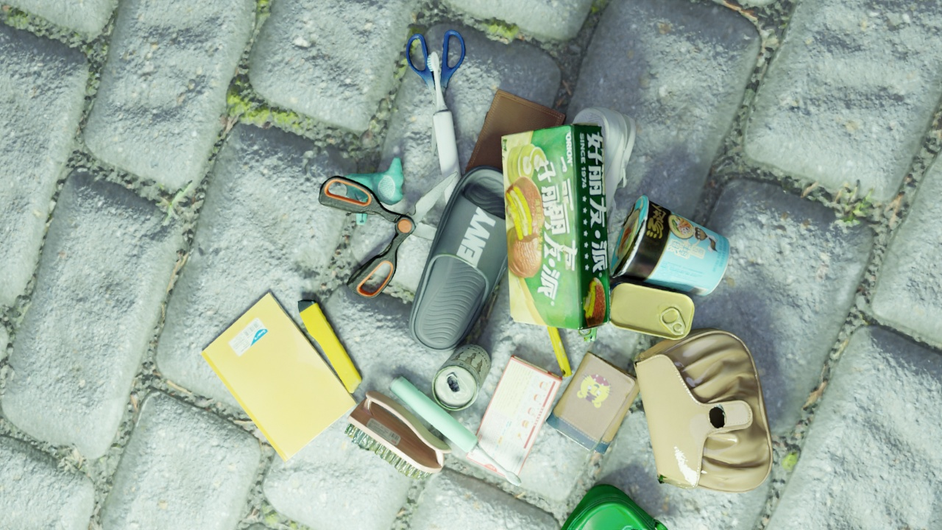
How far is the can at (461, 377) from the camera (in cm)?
87.1
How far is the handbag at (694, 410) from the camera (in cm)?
85.1
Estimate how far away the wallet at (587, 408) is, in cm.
90.6
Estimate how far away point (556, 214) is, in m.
0.788
